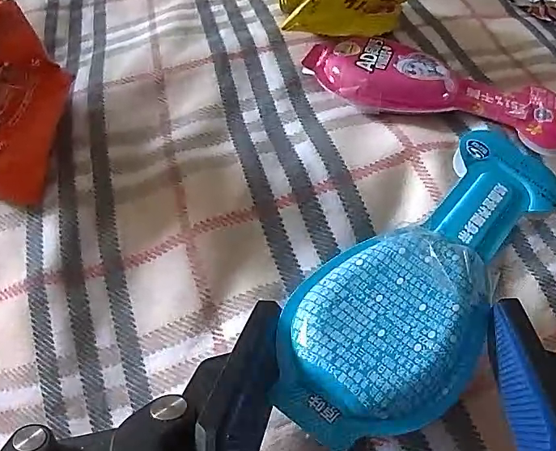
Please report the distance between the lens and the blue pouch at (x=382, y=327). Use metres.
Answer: The distance between the lens and the blue pouch at (x=382, y=327) is 0.105 m.
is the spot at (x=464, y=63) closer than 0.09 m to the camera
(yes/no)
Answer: no
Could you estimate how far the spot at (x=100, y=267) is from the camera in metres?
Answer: Along the camera's viewing axis, the spot at (x=100, y=267) is 0.150 m out.
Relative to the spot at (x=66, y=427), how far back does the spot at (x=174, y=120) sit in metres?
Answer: From the camera, the spot at (x=174, y=120) is more distant than the spot at (x=66, y=427) by 0.060 m.
